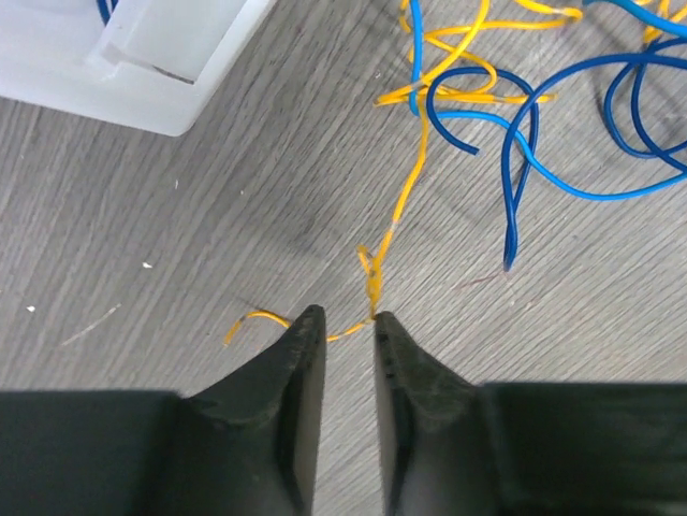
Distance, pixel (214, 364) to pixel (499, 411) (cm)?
Straight line: 18.1 cm.
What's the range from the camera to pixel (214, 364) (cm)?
Pixel (214, 364) sits about 19.8 cm away.
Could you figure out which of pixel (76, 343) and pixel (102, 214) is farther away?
It would be pixel (76, 343).
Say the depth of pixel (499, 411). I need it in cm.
About 3.4 cm.
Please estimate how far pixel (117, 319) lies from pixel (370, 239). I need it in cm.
Best guess: 10.8 cm.
